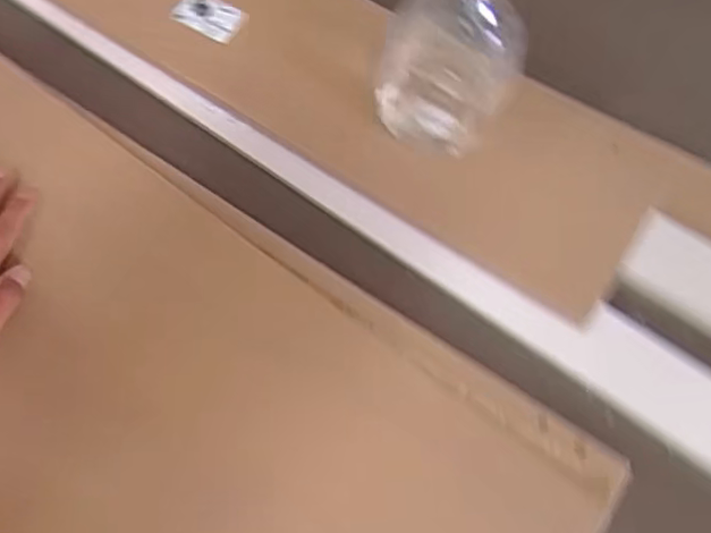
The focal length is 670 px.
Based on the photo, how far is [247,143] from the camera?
0.60 meters

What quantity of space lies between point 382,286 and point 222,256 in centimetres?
13.9

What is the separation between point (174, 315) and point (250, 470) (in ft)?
0.46

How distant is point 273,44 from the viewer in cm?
60.5

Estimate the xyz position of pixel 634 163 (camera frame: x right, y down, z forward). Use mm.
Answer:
(233, -86, 570)

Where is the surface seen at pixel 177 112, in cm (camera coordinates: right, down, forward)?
(-16.8, -14.5, 62.6)

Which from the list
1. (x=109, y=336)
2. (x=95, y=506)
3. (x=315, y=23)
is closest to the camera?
(x=95, y=506)

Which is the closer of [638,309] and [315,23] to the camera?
[638,309]

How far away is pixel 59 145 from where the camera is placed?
0.58 meters

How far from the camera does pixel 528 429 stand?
1.738 ft

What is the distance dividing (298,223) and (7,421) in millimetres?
282

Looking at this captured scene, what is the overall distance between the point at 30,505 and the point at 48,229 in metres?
0.22

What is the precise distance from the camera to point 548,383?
54.2cm

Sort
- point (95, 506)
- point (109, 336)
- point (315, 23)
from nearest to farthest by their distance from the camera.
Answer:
1. point (95, 506)
2. point (109, 336)
3. point (315, 23)

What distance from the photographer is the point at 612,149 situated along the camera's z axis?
57.1 cm

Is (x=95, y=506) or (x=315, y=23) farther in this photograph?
(x=315, y=23)

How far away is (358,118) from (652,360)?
30.7cm

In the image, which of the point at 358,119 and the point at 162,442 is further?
the point at 358,119

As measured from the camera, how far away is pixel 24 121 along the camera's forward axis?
58.5 cm

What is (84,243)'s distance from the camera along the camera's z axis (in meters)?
0.56

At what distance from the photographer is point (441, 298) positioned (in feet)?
1.86

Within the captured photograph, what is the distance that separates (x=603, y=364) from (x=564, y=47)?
310mm

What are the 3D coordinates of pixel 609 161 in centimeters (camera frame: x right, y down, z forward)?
(21.2, -8.8, 56.9)
